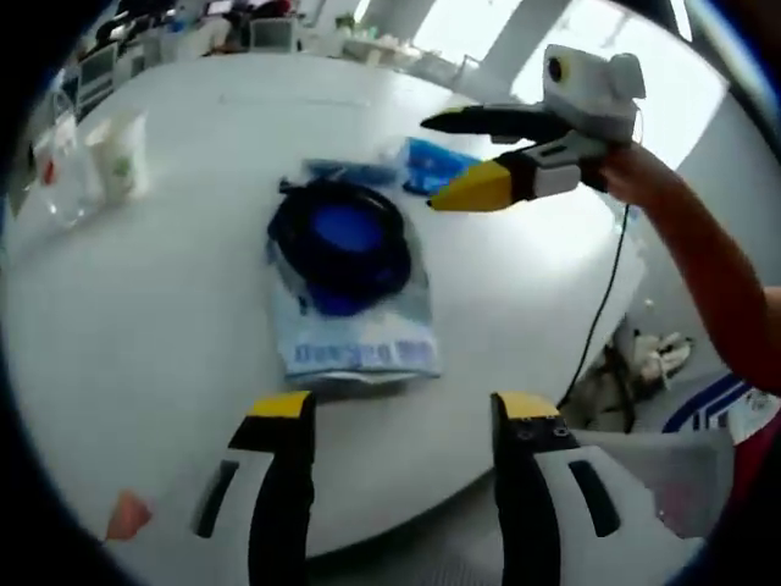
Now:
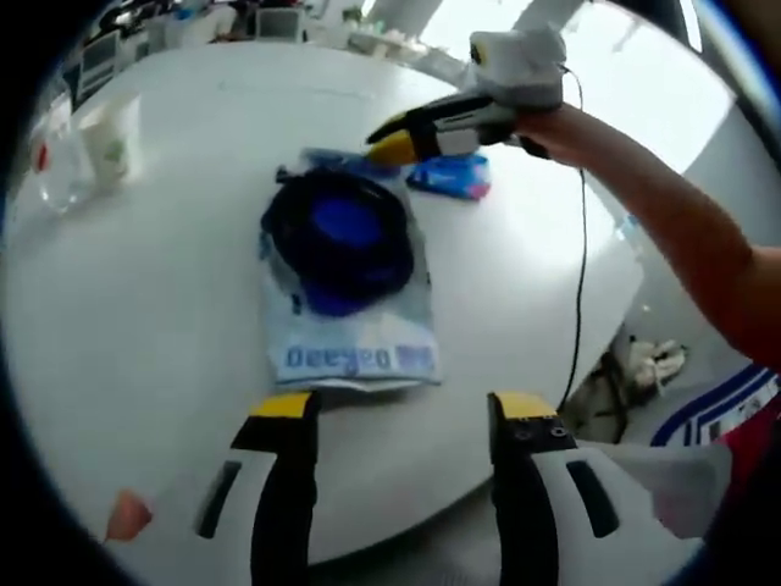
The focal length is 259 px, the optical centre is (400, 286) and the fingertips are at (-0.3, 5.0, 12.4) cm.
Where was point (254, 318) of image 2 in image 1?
[262, 318]
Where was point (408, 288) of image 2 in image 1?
[407, 288]
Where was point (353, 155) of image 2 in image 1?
[351, 164]
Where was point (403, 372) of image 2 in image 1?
[404, 366]
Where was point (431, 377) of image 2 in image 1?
[430, 370]
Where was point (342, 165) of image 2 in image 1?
[341, 175]
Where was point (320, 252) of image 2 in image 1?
[323, 256]
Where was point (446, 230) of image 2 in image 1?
[442, 231]
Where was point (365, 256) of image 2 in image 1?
[366, 260]
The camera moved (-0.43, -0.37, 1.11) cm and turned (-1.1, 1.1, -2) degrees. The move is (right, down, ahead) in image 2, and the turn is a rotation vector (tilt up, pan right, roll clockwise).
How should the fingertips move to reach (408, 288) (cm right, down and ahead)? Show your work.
Same point in image 1: (407, 288)
Lens distortion: small
Corrected for the turn = (407, 288) rotated by (1.1, -1.1, 2) degrees = (402, 283)
Disparity in x = 402 - 408 = -6 px, too small to triangulate
Depth by eye: about 19.0 cm
Right of the camera = (x - centre x) * depth / focal length = (408 - 400) * 19.0 / 259 = 0.6 cm
Down from the camera = (y - centre y) * depth / focal length = (288 - 286) * 19.0 / 259 = 0.1 cm
Offset = (right, down, depth) - fingertips = (0.6, 0.1, 19.0) - (-0.3, 5.0, 12.4) = (0.9, -4.9, 6.6) cm
Between the fingers? no
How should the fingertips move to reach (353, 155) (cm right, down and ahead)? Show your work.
Same point in image 1: (351, 164)
Lens distortion: small
Corrected for the turn = (351, 164) rotated by (1.1, -1.1, 2) degrees = (350, 156)
Disparity in x = 350 - 353 = -3 px, too small to triangulate
Depth by eye: about 22.0 cm
Right of the camera: about -4.5 cm
Down from the camera: about -12.4 cm
Offset = (right, down, depth) - fingertips = (-4.5, -12.4, 22.0) - (-0.3, 5.0, 12.4) = (-4.2, -17.4, 9.6) cm
Between the fingers? no
